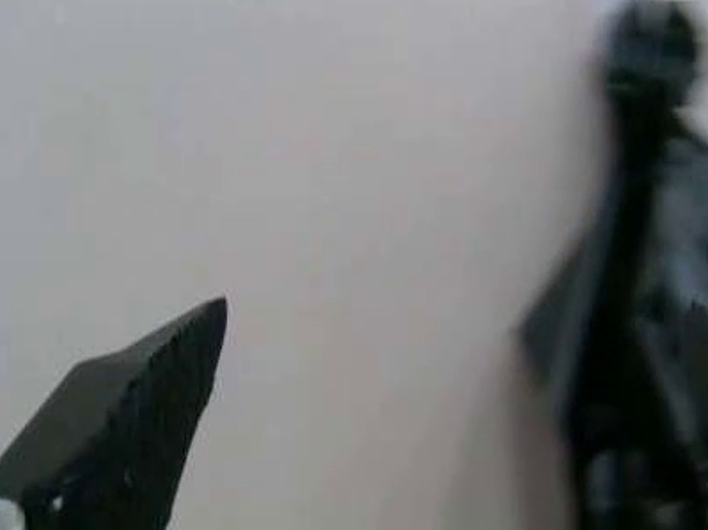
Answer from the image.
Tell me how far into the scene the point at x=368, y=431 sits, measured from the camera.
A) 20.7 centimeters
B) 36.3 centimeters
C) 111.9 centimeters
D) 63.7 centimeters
B) 36.3 centimeters

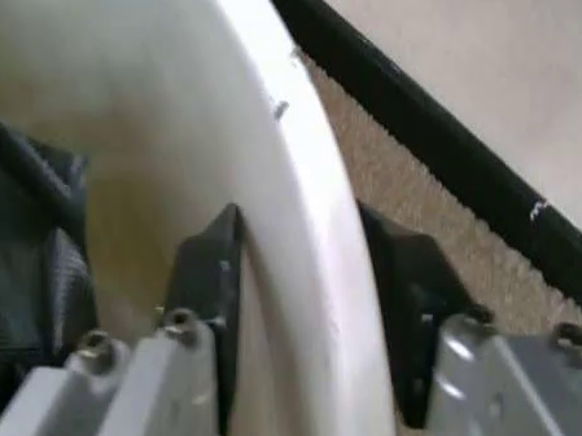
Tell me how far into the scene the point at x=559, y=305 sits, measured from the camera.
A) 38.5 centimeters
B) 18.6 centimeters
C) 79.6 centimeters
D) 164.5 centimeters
A) 38.5 centimeters

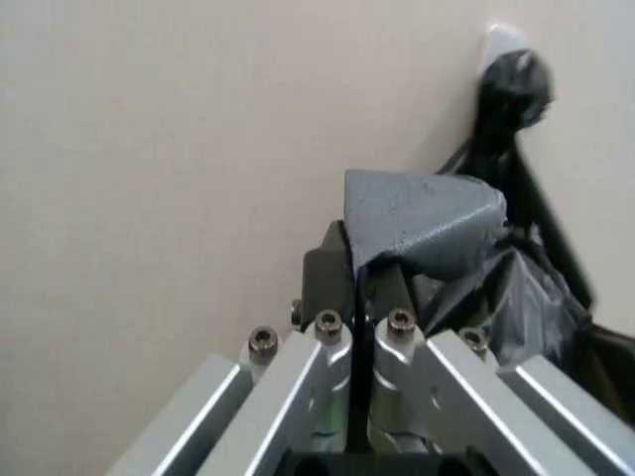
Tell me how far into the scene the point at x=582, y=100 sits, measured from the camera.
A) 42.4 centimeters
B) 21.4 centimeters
A) 42.4 centimeters

